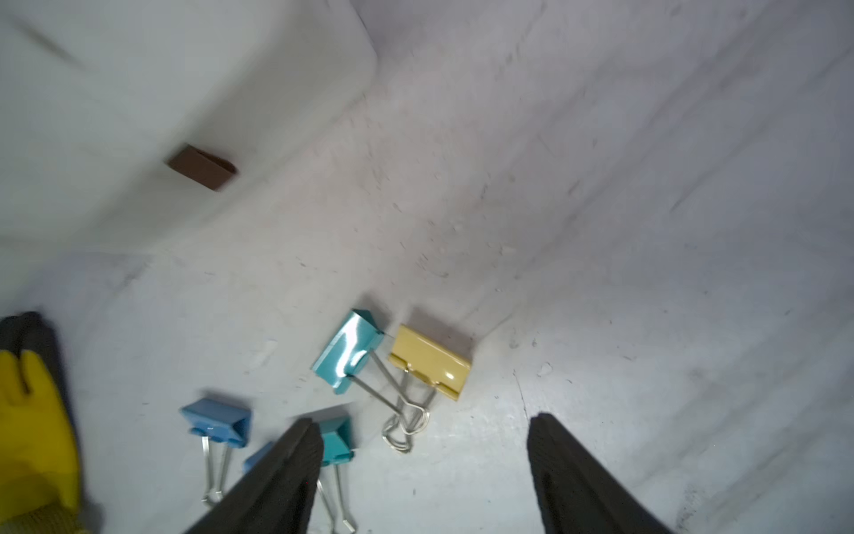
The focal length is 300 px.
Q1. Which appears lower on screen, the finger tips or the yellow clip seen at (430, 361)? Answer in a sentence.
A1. The finger tips are lower in the picture.

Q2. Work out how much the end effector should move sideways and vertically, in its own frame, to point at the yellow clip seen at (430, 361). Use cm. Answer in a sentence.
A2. It's 0.4 centimeters right and 5.2 centimeters down in the gripper's frame.

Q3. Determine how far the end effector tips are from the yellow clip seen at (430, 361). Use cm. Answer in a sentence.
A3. The distance from the fingertips to the yellow clip seen at (430, 361) is 9.9 centimeters.

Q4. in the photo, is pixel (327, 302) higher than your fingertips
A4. Yes.

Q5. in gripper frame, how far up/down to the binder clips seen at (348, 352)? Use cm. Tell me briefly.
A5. It's 5.6 centimeters down in the gripper's frame.

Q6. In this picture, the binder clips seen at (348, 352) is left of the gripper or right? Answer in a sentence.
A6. Aligning the TCP with the binder clips seen at (348, 352) requires a shift to the left.

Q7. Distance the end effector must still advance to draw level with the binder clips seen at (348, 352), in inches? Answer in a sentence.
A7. Along the tool axis, the binder clips seen at (348, 352) sits beyond the tool tip by 3.8 inches.

